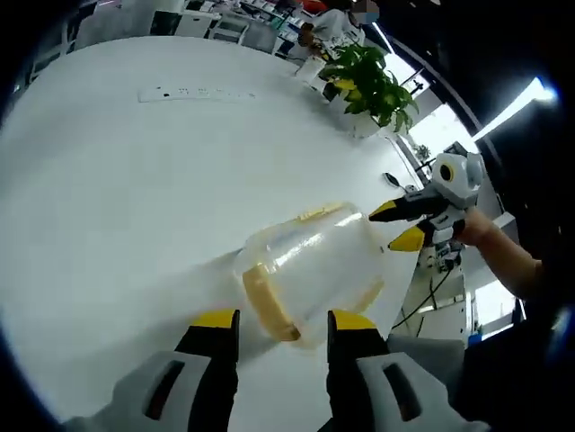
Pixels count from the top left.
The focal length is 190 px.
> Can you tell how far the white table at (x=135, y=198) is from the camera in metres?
0.160 m
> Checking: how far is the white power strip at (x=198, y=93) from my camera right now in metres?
0.287 m
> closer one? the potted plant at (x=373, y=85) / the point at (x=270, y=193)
the point at (x=270, y=193)
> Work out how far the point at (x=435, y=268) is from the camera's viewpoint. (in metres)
3.088 m
